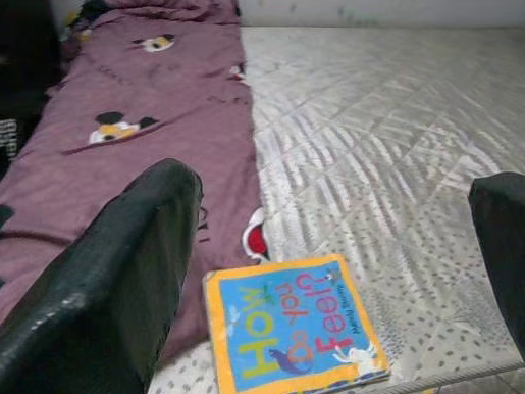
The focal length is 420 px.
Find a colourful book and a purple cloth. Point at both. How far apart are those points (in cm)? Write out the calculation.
Colourful book: pixel (295, 337), depth ≈ 46.2 cm
Purple cloth: pixel (152, 92), depth ≈ 92.0 cm
Difference across the image ≈ 48.4 cm
Depth difference = 92.0 − 46.2 = 45.8 cm
Straight-line distance = √(difference across the image² + depth difference²) = √(48.4² + 45.8²) = 66.6 cm
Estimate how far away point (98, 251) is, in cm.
6.2
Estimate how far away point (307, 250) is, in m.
0.589
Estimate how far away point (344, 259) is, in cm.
55.6
